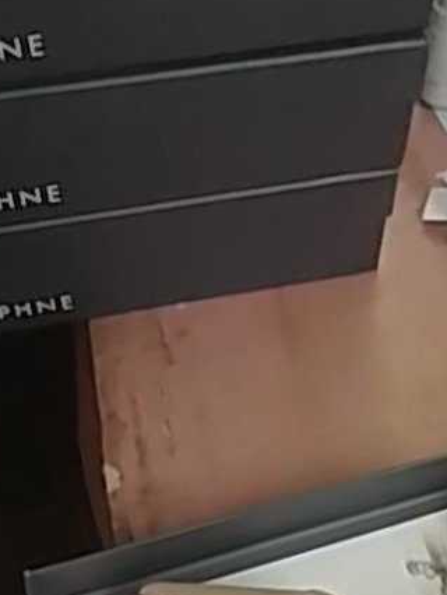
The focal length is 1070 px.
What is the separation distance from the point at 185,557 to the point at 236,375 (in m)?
0.139

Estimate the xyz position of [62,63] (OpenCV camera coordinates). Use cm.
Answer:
(-8.2, -11.9, 54.8)

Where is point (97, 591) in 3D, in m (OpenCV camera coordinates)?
(-0.067, 0.156, 0.570)

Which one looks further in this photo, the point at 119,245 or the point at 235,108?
the point at 119,245

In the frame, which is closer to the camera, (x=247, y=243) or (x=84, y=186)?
(x=84, y=186)

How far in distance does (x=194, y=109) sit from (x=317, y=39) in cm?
7.6

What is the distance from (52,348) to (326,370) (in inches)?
35.40

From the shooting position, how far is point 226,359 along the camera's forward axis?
68.1cm

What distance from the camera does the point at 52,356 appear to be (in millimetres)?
1530

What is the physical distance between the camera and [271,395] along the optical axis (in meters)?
0.665

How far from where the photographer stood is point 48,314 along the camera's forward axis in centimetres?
68.5

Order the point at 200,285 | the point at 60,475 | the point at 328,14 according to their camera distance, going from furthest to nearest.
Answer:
1. the point at 60,475
2. the point at 200,285
3. the point at 328,14

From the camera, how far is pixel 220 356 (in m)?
0.683

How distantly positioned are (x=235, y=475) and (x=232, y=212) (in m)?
0.158

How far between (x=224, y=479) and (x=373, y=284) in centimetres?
18.4

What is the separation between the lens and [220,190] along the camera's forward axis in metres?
0.638

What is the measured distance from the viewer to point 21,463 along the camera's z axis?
153.1 cm

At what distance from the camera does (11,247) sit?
63.3cm

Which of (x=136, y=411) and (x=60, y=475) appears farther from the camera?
(x=60, y=475)

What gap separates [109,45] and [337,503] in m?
0.273

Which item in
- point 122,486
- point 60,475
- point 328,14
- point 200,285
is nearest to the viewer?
point 328,14

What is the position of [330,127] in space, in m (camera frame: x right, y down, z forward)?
(0.062, -0.098, 0.618)

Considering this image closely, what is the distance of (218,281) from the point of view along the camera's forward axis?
69.8 cm
